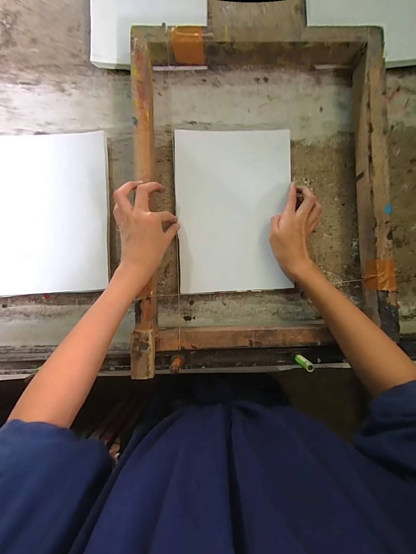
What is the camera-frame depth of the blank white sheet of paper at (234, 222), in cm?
38.9
